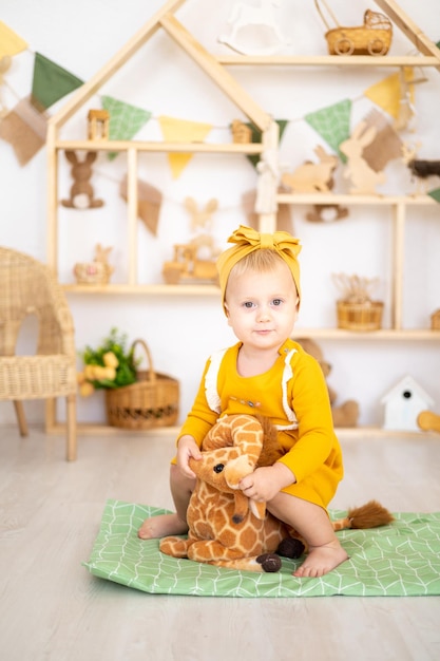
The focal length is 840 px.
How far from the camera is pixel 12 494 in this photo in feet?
7.87

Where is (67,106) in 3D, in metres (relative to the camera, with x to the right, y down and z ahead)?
(-0.59, -0.87, 3.24)

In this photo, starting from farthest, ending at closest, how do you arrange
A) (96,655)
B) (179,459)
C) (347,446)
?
1. (347,446)
2. (179,459)
3. (96,655)

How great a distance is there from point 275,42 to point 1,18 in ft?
3.68

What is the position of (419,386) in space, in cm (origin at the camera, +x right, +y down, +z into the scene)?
(81, 23, 338)

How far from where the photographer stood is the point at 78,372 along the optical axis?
3438mm

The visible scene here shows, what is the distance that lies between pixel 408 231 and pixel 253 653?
2.45 meters

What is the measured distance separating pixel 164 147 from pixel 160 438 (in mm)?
1138

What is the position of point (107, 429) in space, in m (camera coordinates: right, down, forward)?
(-0.45, 0.39, 3.34)

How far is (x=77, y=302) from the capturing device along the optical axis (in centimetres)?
352

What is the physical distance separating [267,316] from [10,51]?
2178 mm

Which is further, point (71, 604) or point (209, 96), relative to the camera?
point (209, 96)

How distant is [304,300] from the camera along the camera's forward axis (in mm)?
3537

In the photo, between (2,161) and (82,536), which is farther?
(2,161)

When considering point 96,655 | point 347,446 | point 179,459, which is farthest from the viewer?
point 347,446

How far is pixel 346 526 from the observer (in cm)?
206

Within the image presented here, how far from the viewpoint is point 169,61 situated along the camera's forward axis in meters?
3.45

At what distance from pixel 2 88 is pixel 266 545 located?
2393 mm

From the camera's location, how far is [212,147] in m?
3.25

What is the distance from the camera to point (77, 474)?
2.67 m

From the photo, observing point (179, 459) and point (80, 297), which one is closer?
point (179, 459)

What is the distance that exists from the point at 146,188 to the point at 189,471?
1931 mm

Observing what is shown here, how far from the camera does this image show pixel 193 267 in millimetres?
3369
